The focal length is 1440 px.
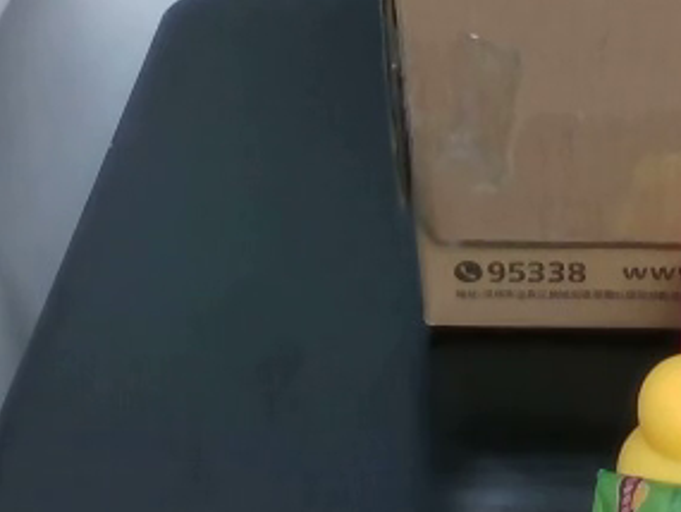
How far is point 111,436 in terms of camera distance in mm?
436

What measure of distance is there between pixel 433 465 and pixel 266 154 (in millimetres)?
169

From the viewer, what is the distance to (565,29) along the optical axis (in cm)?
35.5

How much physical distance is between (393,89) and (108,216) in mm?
172

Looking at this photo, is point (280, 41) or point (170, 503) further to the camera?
point (280, 41)

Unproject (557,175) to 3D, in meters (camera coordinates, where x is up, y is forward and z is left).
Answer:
(0.022, 0.388, -0.059)

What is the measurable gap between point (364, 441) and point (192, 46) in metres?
0.239

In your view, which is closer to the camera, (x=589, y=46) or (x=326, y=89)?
(x=589, y=46)

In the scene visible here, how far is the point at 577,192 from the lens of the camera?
0.391 metres

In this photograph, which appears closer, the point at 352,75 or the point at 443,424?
the point at 443,424

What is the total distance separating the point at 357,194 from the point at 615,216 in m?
0.136

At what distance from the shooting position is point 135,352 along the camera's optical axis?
463 mm

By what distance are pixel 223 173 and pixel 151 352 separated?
0.094 m

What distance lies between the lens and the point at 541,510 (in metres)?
0.393

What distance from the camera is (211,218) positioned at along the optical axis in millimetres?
511

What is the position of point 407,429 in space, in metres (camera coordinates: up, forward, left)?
(-0.051, 0.422, -0.020)

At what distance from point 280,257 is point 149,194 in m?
0.065

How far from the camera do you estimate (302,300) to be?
1.548 ft

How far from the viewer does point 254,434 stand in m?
0.429

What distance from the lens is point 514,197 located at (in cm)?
39.6

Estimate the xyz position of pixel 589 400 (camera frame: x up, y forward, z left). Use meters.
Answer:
(-0.043, 0.422, -0.073)
